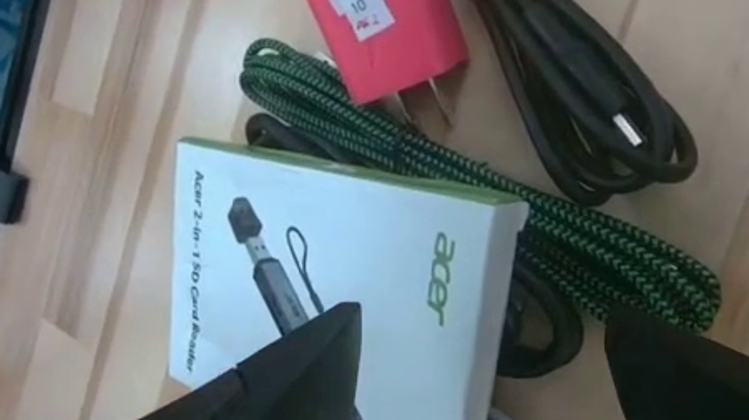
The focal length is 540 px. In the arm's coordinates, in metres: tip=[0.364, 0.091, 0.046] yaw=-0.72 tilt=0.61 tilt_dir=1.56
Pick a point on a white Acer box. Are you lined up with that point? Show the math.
White Acer box: pixel (416, 351)
Spot straight below the gripper: (504, 317)
Error right in the picture ≈ -0.022 m
Error up in the picture ≈ -0.008 m
Picture right, in the arm's axes = (cos(yaw), sin(yaw)) = (cos(-0.72), sin(-0.72)) = (0.752, -0.659)
Picture up, in the arm's axes = (-sin(yaw), cos(yaw)) = (0.659, 0.752)
Move = error right · picture right + error up · picture up = -0.022 · (0.752, -0.659) + (-0.008) · (0.659, 0.752) = (-0.022, 0.008) m
Target = tip + move = (0.364, 0.091) + (-0.022, 0.008) = (0.342, 0.099) m
Length of the move = √((-0.022)² + 0.008²) = 0.023 m
Lined up (within 0.02 m)? 0.023 ≥ 0.02, so no
